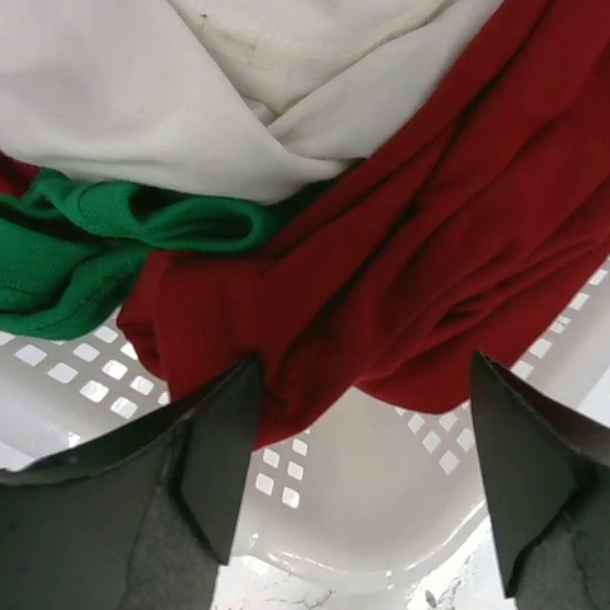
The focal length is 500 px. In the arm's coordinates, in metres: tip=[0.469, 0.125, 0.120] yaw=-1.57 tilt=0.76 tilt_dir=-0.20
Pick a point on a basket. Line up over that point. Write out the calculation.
Basket: at (374, 491)
Spot straight below the gripper: (361, 369)
Gap right in the picture ≈ 0.009 m
Gap up in the picture ≈ -0.053 m
Picture right, in the arm's axes = (cos(yaw), sin(yaw)) = (cos(-1.57), sin(-1.57)) = (0.001, -1.000)
Picture up, in the arm's axes = (-sin(yaw), cos(yaw)) = (1.000, 0.001)
Move = gap right × picture right + gap up × picture up = 0.009 × (0.001, -1.000) + (-0.053) × (1.000, 0.001) = (-0.053, -0.009) m
Goal = tip + move = (0.469, 0.125) + (-0.053, -0.009) = (0.416, 0.116) m
Length of the move = √((-0.053)² + (-0.009)²) = 0.054 m
Lined up before moving (within 0.02 m)? 0.054 ≥ 0.02, so no
